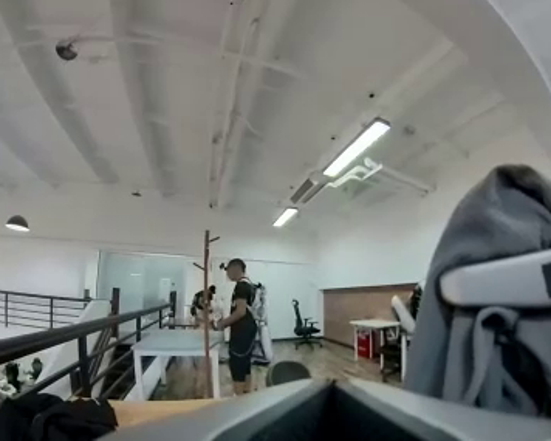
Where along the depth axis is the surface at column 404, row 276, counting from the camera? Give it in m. 3.29
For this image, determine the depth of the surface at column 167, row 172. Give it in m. 4.90
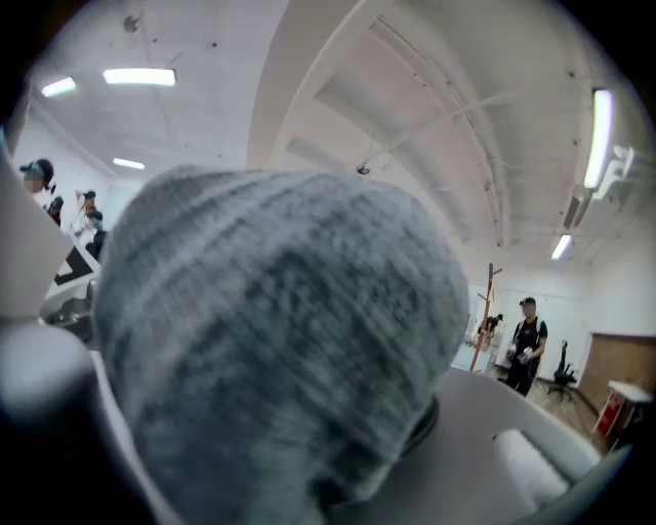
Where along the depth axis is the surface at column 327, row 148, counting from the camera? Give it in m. 2.50
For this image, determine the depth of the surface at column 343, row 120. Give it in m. 1.82
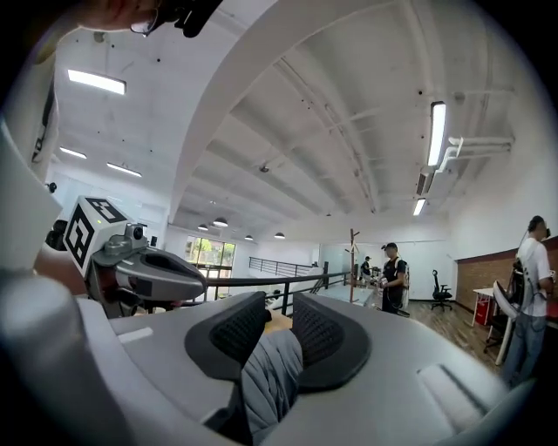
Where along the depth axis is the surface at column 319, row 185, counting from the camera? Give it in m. 3.75
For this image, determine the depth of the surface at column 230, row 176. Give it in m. 4.01
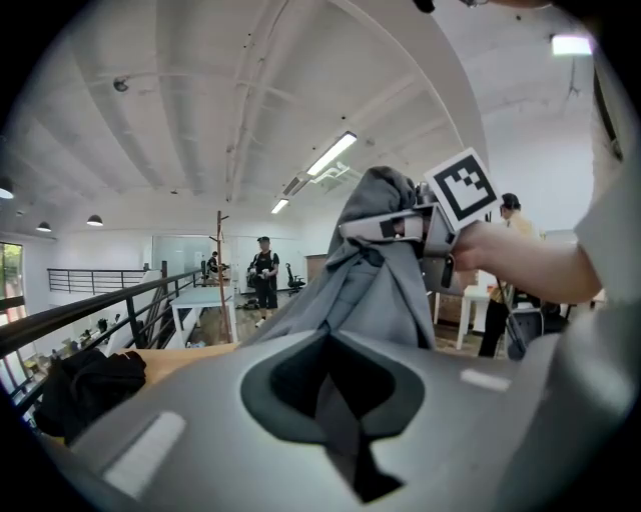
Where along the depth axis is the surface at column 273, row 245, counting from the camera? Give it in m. 5.51
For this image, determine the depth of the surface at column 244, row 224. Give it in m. 5.10
